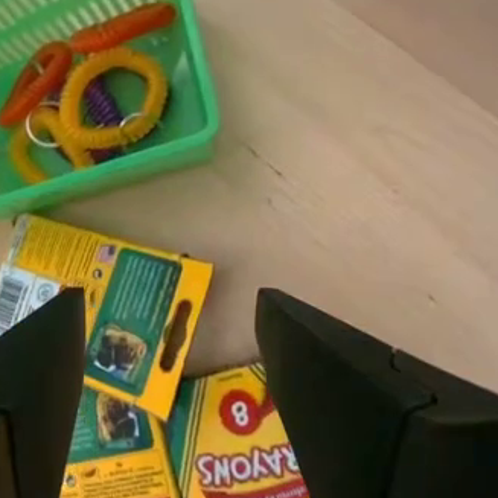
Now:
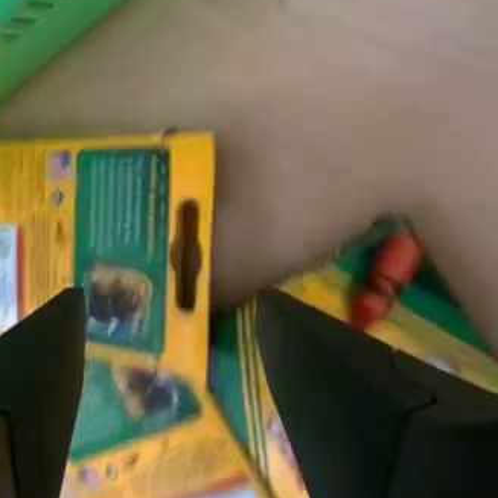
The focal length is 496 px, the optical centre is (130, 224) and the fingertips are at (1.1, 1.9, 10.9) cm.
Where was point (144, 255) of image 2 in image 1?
[146, 327]
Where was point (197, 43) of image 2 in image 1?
[215, 208]
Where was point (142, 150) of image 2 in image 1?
[164, 261]
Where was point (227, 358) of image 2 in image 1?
[181, 412]
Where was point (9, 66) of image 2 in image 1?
[99, 184]
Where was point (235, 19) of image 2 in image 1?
[240, 202]
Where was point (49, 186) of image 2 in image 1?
[93, 265]
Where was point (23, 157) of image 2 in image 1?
[81, 240]
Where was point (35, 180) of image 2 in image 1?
[85, 257]
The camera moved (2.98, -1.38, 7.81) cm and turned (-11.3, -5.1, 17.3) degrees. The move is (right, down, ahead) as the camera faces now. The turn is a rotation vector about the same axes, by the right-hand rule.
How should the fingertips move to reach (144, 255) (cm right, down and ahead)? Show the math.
Same point in image 1: (146, 327)
Lens distortion: small
Corrected for the turn = (146, 327) rotated by (11.3, 5.1, -17.3) degrees = (204, 214)
Parallax in x = 204 − 144 = 60 px
Pixels from centre = 204 − 130 = 74 px
Depth = (focal length × move right − pixels from centre × move ahead) / parallax = (496 × 2.98 − 74 × 7.81) / 60 = (1478.08 − 577.94) / 60 = 900.14 / 60 = 15.0 cm
Right of the camera = (x − centre x) × depth / focal length = (144 − 130) × 15.0 / 496 = 0.4 cm
Down from the camera = (y − centre y) × depth / focal length = (255 − 224) × 15.0 / 496 = 0.9 cm
From the fingertips = (right, down, depth) − fingertips = (0.4, 0.9, 15.0) − (1.1, 1.9, 10.9) = (-0.7, -1.0, 4.1) cm
Would the fingertips close on that exact spot? no
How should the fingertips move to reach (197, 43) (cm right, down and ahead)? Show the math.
Same point in image 1: (215, 208)
Lens distortion: small
Corrected for the turn = (215, 208) rotated by (11.3, 5.1, -17.3) degrees = (240, 75)
Parallax in x = 240 − 197 = 43 px
Pixels from centre = 240 − 130 = 110 px
Depth = (focal length × move right − pixels from centre × move ahead) / parallax = (496 × 2.98 − 110 × 7.81) / 43 = (1478.08 − 859.1) / 43 = 618.98 / 43 = 14.4 cm
Right of the camera = (x − centre x) × depth / focal length = (197 − 130) × 14.4 / 496 = 1.9 cm
Down from the camera = (y − centre y) × depth / focal length = (43 − 224) × 14.4 / 496 = -5.3 cm
From the fingertips = (right, down, depth) − fingertips = (1.9, -5.3, 14.4) − (1.1, 1.9, 10.9) = (0.8, -7.2, 3.5) cm
Would the fingertips close on that exact spot? no
